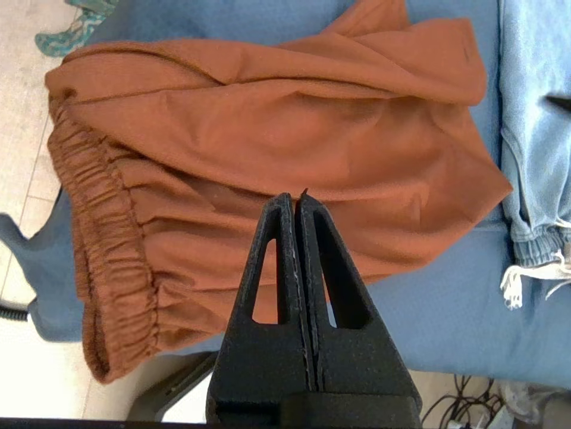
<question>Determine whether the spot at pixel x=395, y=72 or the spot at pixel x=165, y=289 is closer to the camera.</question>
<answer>spot at pixel x=165, y=289</answer>
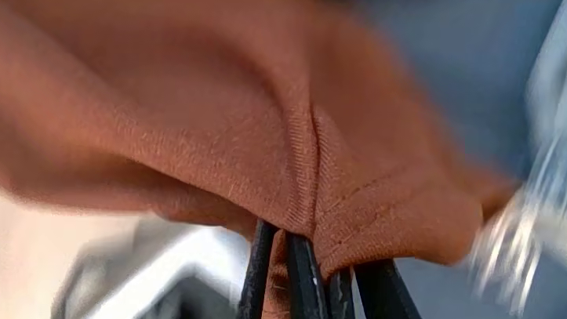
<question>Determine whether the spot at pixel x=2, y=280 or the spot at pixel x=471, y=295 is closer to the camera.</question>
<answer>spot at pixel x=471, y=295</answer>
